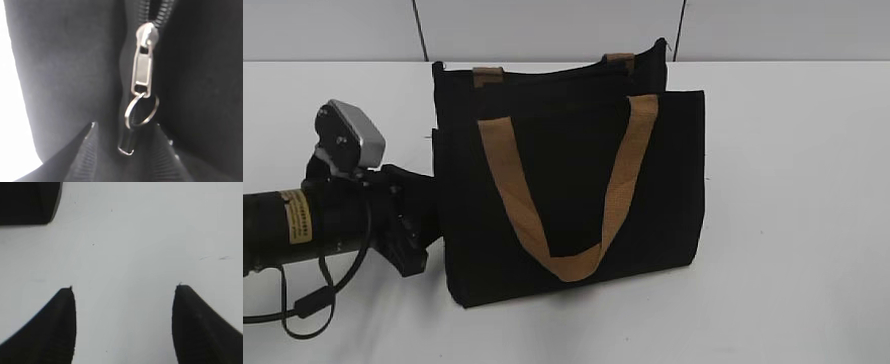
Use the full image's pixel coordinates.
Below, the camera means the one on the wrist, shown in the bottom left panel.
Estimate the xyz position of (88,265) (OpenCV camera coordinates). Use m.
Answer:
(-0.040, -0.009, 0.371)

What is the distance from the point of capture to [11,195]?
36.9 cm

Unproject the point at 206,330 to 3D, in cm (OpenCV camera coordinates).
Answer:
(2.5, 1.6, 8.7)

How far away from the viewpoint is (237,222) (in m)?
0.40

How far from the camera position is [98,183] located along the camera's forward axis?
0.44 metres

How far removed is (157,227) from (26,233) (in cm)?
17.5

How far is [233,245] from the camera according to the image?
1.238 ft

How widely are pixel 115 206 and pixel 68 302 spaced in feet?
1.09

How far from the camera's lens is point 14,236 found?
39.9 centimetres

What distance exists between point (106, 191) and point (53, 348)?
1.225ft

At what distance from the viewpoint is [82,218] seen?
16.14 inches

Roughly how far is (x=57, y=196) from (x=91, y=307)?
7.01 inches

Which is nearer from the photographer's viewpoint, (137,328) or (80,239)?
(137,328)

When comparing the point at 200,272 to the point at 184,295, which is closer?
the point at 184,295

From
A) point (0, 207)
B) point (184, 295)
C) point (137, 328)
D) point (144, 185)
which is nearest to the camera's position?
point (184, 295)

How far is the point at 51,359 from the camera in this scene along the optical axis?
3.37 inches

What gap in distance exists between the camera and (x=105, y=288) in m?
0.35
